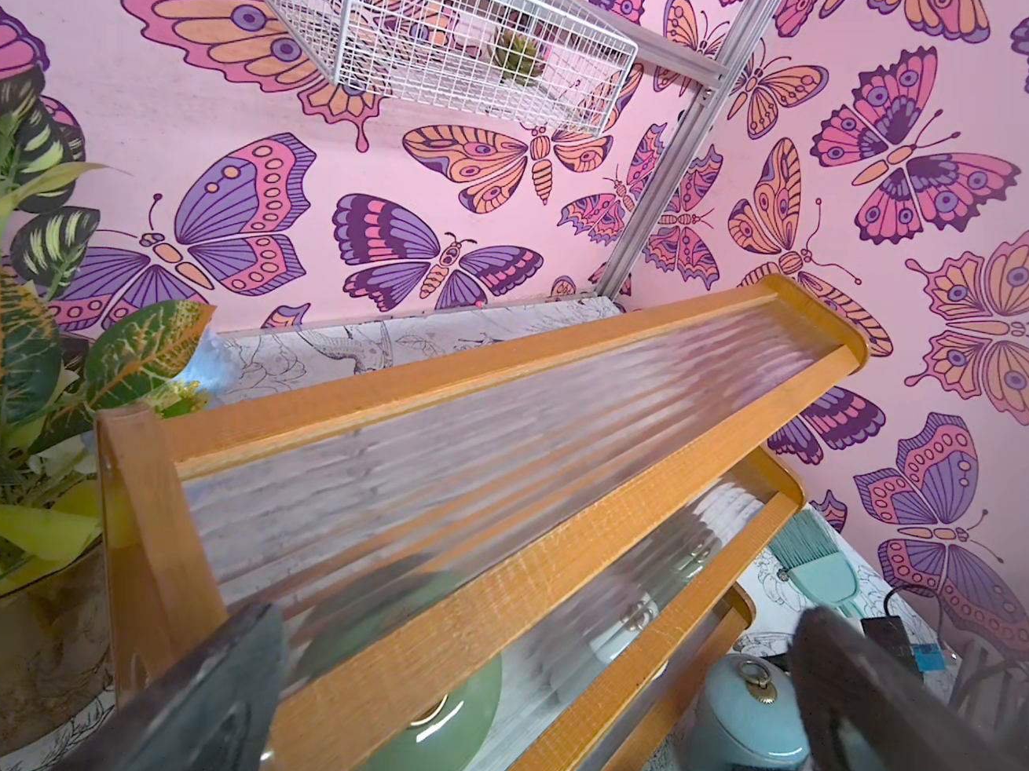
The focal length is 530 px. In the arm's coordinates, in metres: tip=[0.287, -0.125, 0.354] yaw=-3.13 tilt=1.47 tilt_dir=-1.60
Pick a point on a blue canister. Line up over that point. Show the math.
Blue canister: at (748, 725)
Going straight down, the gripper lands at: (459, 755)
Error right in the picture: about 0.269 m
Error up in the picture: about 0.126 m
Picture right, in the arm's axes = (cos(yaw), sin(yaw)) = (cos(-3.13), sin(-3.13)) = (-1.000, -0.012)
Picture up, in the arm's axes = (-sin(yaw), cos(yaw)) = (0.012, -1.000)
Move = error right * picture right + error up * picture up = 0.269 * (-1.000, -0.012) + 0.126 * (0.012, -1.000) = (-0.267, -0.129) m
New position = tip + move = (0.287, -0.125) + (-0.267, -0.129) = (0.020, -0.254) m
Distance to move = sqrt((-0.267)^2 + (-0.129)^2) = 0.297 m
Lined up to begin with (within 0.02 m)? 0.297 >= 0.02, so no
